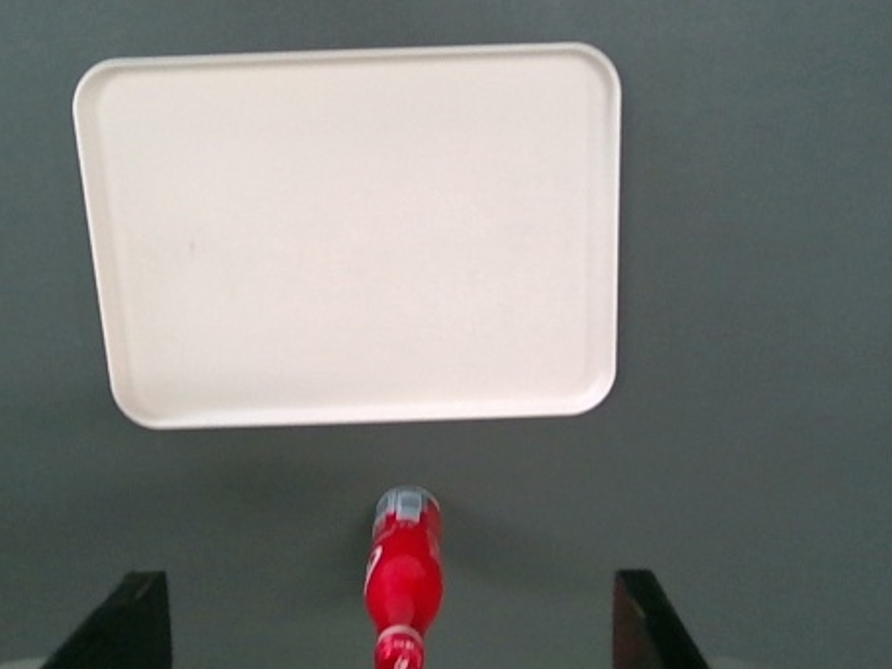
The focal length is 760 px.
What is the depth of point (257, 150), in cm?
53.4
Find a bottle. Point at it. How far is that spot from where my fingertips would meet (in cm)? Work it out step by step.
Where the fingertips would meet: pixel (383, 584), depth ≈ 15.5 cm
Bottle: pixel (402, 573), depth ≈ 49.3 cm
Forward = object depth − fingertip depth = 49.3 − 15.5 = 33.8 cm
Right of the fingertips ≈ -0.9 cm
Down from the fingertips ≈ 11.0 cm
Distance = √(forward² + right² + down²) = √(33.8² + (-0.9)² + 11.0²) = 35.6 cm
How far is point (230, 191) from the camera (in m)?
0.541
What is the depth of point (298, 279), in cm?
55.7
